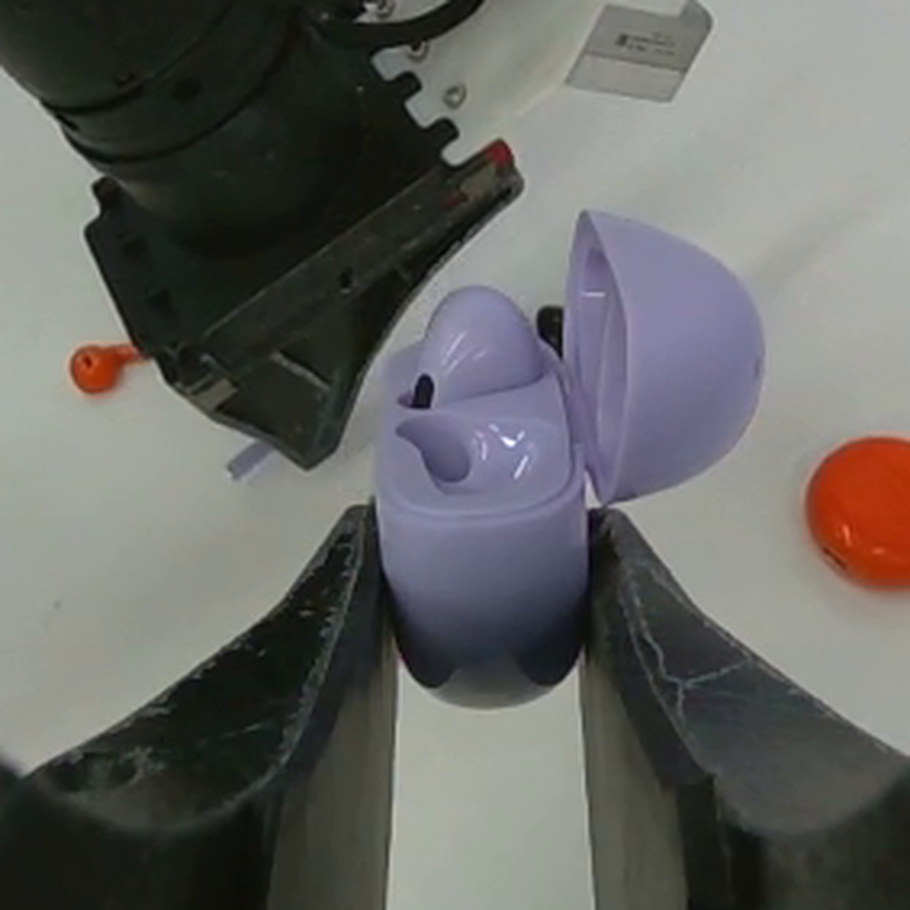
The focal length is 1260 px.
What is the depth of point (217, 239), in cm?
28.6
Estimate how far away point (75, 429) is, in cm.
41.5
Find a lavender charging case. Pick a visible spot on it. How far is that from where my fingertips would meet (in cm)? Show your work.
Where the fingertips would meet: at (495, 532), depth ≈ 14.9 cm
Lavender charging case: at (500, 435), depth ≈ 12.1 cm
Forward = object depth - fingertip depth = 12.1 - 14.9 = -2.8 cm
Right of the fingertips ≈ 0.1 cm
Down from the fingertips ≈ -1.2 cm
Total distance = √(forward² + right² + down²) = √((-2.8)² + 0.1² + (-1.2)²) = 3.0 cm
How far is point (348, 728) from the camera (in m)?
0.091
